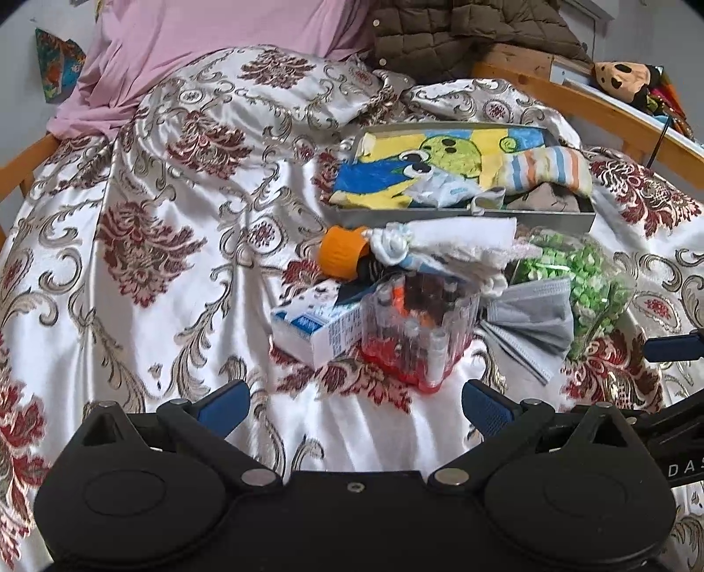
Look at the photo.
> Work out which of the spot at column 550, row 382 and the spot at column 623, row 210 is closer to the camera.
the spot at column 550, row 382
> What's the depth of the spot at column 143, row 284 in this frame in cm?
29.4cm
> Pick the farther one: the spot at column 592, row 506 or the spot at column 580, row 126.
the spot at column 580, row 126
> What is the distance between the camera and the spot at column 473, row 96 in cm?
61.3cm
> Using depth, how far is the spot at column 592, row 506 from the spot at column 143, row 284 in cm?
37.2cm
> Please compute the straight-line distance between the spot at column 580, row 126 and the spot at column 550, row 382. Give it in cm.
57.9cm
